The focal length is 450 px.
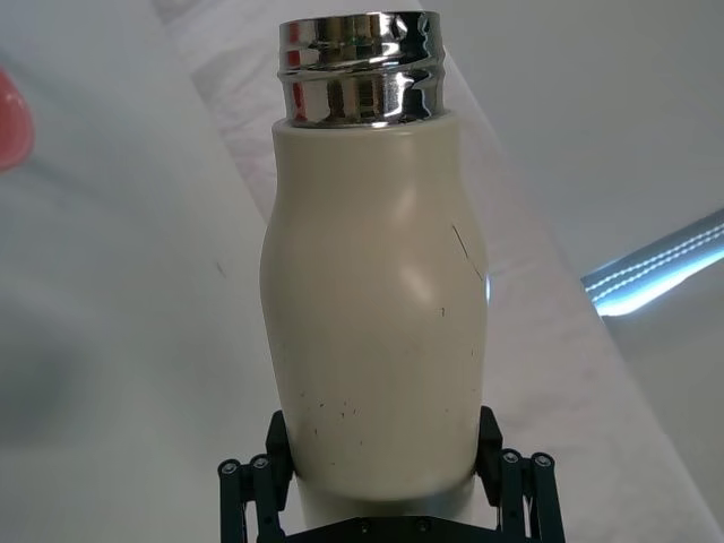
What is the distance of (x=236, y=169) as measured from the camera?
63.3 centimetres

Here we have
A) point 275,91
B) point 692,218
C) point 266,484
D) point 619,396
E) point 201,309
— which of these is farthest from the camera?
point 692,218

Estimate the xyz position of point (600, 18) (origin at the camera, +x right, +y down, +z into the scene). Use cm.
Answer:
(33.1, -36.8, 62.4)

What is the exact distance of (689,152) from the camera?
677 millimetres

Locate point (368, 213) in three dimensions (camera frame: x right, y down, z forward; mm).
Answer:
(1, -16, 107)

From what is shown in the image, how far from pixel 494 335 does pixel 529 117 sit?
343mm

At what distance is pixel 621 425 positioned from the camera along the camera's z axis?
0.55 m

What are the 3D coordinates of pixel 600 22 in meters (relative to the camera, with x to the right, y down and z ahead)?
(0.332, -0.364, 0.626)

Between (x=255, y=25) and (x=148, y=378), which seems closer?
(x=148, y=378)

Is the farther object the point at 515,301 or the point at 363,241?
the point at 515,301

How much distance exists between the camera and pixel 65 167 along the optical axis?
0.28 m

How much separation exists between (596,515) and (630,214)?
17.79 inches

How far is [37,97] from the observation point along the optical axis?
0.29 meters

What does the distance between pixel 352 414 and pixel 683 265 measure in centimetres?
79.7

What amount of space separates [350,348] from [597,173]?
0.71 metres

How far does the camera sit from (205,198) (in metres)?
0.45

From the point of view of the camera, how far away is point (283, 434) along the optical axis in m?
0.15

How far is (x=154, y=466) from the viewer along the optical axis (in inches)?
9.05

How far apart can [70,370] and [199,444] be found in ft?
0.29

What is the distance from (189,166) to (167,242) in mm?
138

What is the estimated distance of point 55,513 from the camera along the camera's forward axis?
0.18 meters

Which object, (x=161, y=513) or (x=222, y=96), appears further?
(x=222, y=96)

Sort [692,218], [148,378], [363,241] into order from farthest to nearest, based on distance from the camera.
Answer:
[692,218], [148,378], [363,241]
